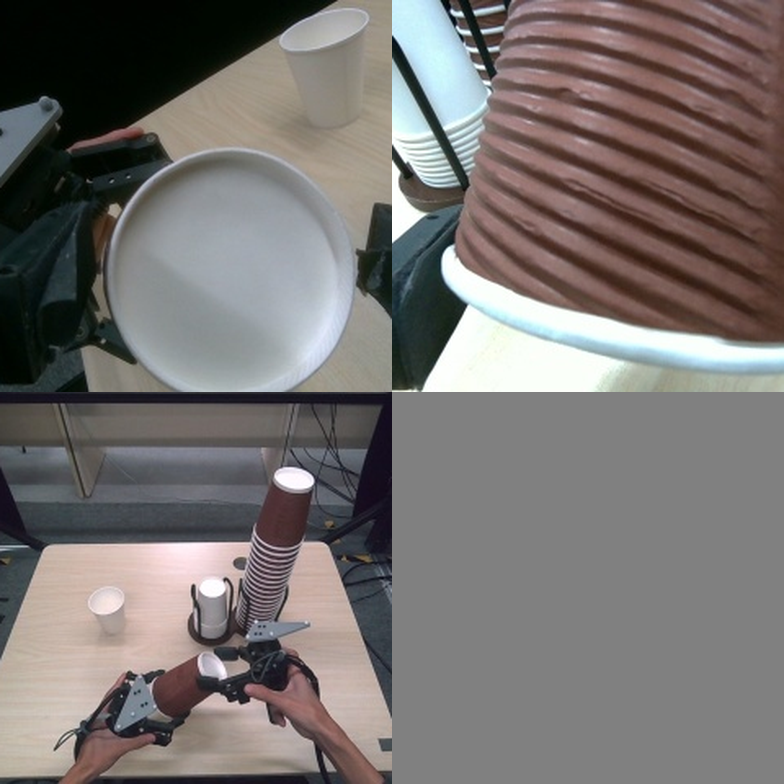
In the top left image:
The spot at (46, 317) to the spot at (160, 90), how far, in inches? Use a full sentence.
A string stretched from the spot at (46, 317) to the spot at (160, 90) would measure 23.3 inches.
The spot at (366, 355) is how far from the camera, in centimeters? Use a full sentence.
The depth of the spot at (366, 355) is 20.5 centimeters.
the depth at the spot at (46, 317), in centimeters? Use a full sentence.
The spot at (46, 317) appears at a camera distance of 6.6 centimeters.
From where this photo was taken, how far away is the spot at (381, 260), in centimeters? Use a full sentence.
From the viewpoint of this photo, the spot at (381, 260) is 8.7 centimeters away.
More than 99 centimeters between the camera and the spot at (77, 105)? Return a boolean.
False
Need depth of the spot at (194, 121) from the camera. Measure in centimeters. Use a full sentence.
From the viewpoint of this photo, the spot at (194, 121) is 47.3 centimeters away.
